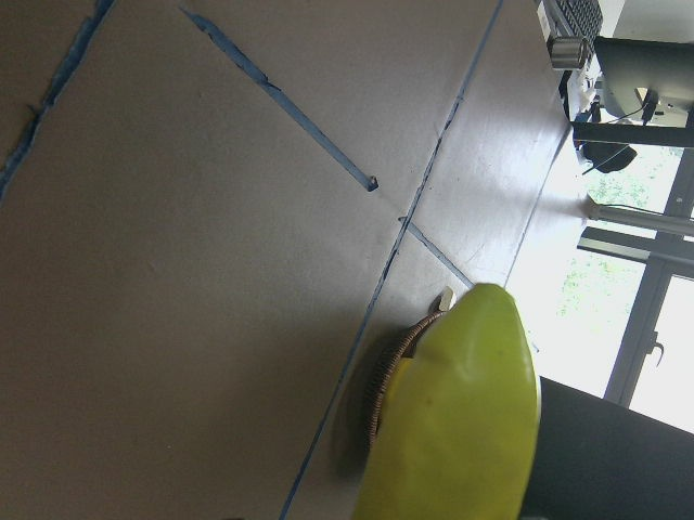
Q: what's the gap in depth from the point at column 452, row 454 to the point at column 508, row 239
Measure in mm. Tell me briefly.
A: Around 775 millimeters, I think.
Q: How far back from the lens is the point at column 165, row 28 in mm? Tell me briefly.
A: 318 millimeters from the camera.
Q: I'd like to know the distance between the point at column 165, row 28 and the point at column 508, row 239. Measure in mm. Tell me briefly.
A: They're about 698 millimeters apart.
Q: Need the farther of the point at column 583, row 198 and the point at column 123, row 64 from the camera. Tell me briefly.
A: It's the point at column 583, row 198.
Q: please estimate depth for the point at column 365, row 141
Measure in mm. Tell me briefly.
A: About 505 millimeters.
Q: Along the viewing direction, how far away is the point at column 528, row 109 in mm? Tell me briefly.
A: It's 813 millimeters away.
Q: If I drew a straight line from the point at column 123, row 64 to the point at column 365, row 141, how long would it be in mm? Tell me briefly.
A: Estimated: 253 millimeters.
